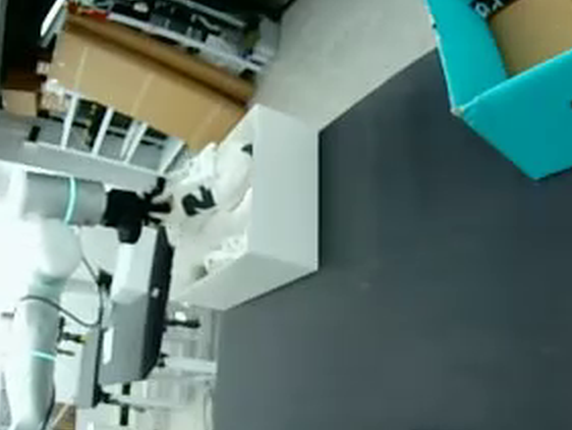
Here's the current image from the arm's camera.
The camera is separated from point (408, 98) by 26.2 inches.
From the viewpoint of this photo, point (188, 119) is 150.5 inches away.
In this photo, of point (290, 90) and point (509, 420), the one closer to the camera is point (509, 420).
The segment joining point (450, 215) and point (509, 420) has a length of 10.4 inches.
